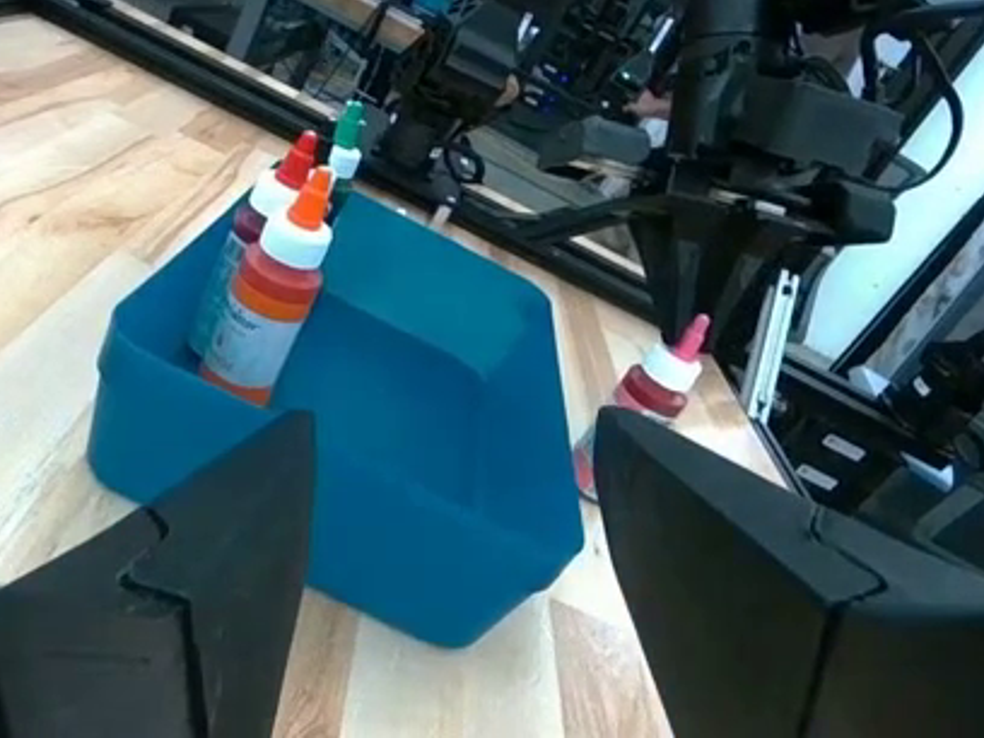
Prompt: If the robot kept only the left half of the image, would the orange bottle near 276,283 still be visible?
1: no
2: yes
Response: 2

Prompt: If the orange bottle near 276,283 and the red-tipped food coloring bottle near 657,384 swapped places, which way would the red-tipped food coloring bottle near 657,384 have to move across the image, right or left?
1: left
2: right
Response: 1

Prompt: Would turning the camera right reduce the error in centring the red-tipped food coloring bottle near 657,384?
1: yes
2: no
Response: 1

